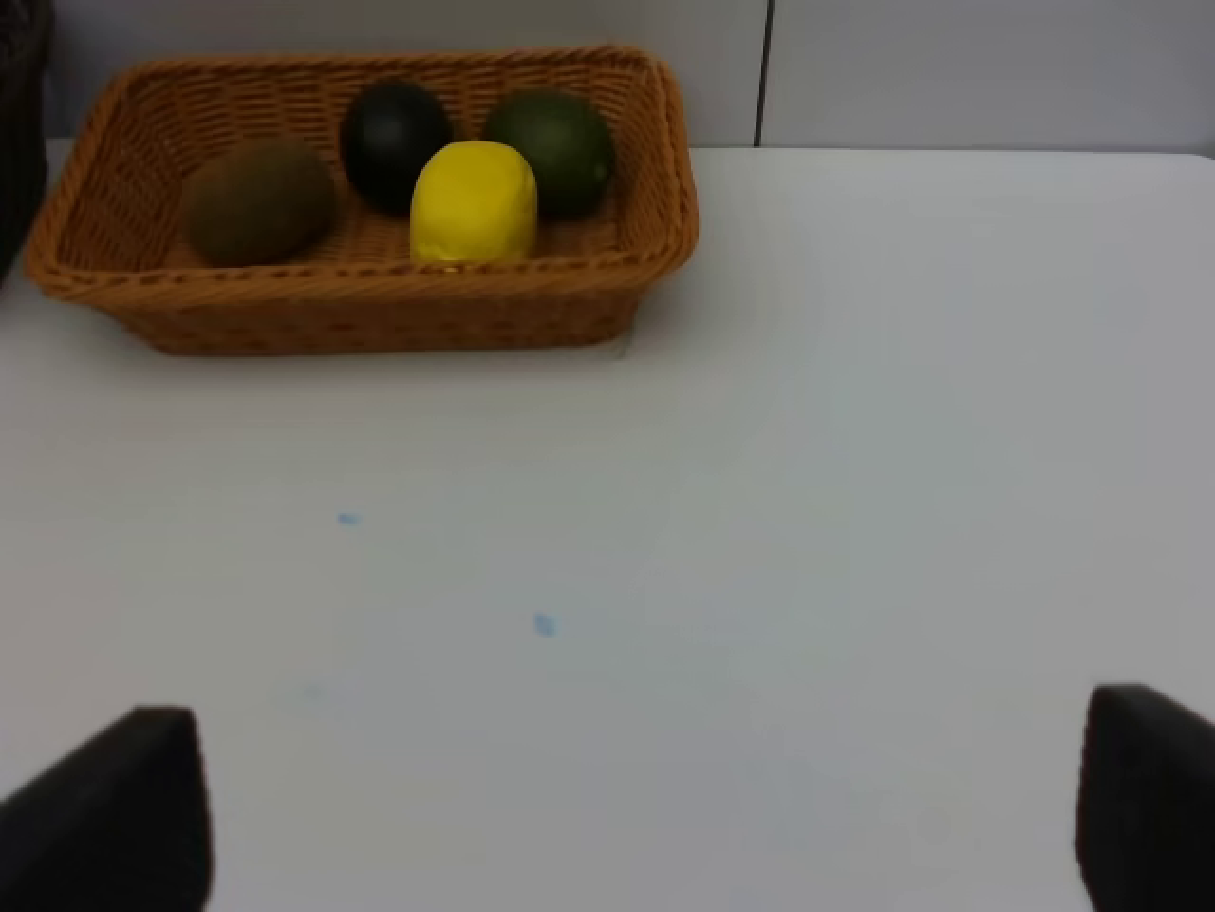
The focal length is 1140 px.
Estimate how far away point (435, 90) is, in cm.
61.9
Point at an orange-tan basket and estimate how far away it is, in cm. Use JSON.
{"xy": [378, 312], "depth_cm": 50.5}
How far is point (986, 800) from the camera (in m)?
0.387
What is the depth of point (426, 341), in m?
0.535
